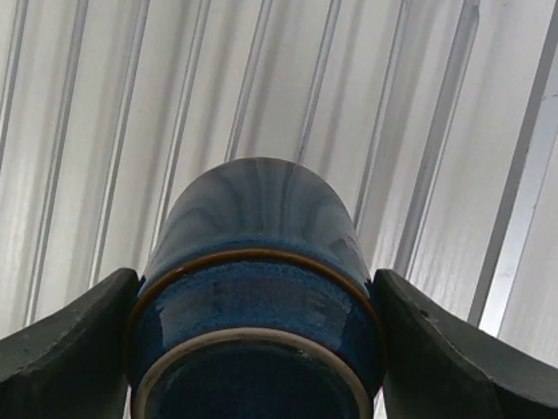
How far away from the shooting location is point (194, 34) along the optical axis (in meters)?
0.236

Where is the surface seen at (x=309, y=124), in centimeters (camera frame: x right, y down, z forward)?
(1.4, -3.9, 24.2)

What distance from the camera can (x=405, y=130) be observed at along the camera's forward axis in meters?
0.241

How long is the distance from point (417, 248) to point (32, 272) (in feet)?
0.609

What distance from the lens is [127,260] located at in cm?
25.1

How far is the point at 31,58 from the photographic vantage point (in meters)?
0.239

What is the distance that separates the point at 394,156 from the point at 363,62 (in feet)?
0.149

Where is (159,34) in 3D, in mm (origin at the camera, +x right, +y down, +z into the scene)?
(-54, -80, 237)

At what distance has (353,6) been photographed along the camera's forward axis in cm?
23.5

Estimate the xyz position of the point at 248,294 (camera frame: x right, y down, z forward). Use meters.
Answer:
(-0.006, 0.017, 0.105)

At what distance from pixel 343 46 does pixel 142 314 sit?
16.7cm

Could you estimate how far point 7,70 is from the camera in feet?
0.785

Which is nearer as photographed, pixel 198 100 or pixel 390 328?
pixel 390 328

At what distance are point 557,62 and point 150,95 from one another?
0.548 feet

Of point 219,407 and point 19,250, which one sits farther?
point 19,250

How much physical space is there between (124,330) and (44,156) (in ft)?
0.514

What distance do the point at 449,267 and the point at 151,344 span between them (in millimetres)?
179

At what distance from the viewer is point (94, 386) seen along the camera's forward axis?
0.332ft

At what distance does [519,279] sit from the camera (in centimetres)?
25.0

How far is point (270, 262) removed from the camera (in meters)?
0.111
